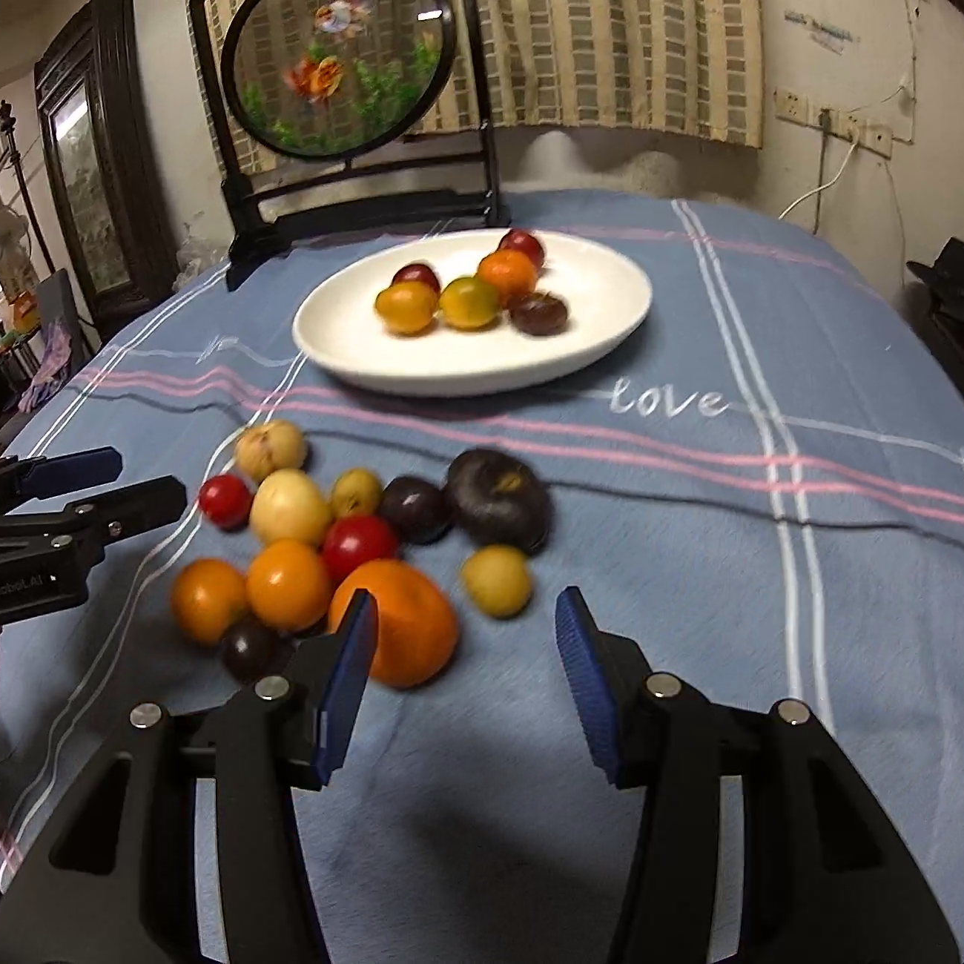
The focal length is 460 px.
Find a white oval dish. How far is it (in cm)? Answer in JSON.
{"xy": [606, 289], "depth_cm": 31.0}
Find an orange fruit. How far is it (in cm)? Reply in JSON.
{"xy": [416, 617], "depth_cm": 13.6}
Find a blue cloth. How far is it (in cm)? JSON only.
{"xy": [469, 831], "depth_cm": 11.3}
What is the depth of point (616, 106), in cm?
67.9
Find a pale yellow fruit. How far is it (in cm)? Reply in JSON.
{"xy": [288, 503], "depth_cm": 18.1}
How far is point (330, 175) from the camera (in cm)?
43.9
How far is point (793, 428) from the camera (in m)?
0.199
